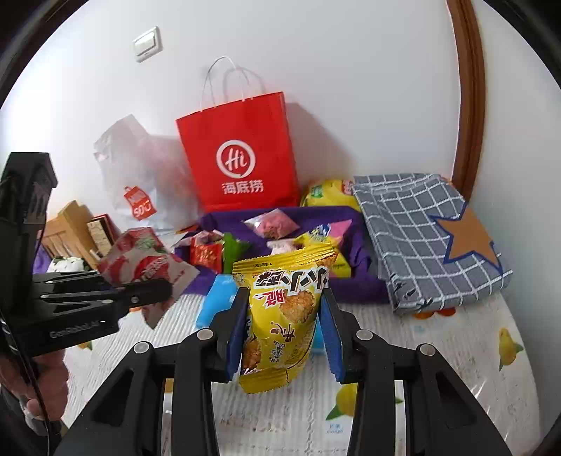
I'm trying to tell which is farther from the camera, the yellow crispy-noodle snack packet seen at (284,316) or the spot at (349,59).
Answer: the spot at (349,59)
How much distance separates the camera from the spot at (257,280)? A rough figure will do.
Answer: 12 cm
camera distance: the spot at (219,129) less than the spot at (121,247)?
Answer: no
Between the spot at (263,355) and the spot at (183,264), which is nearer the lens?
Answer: the spot at (263,355)
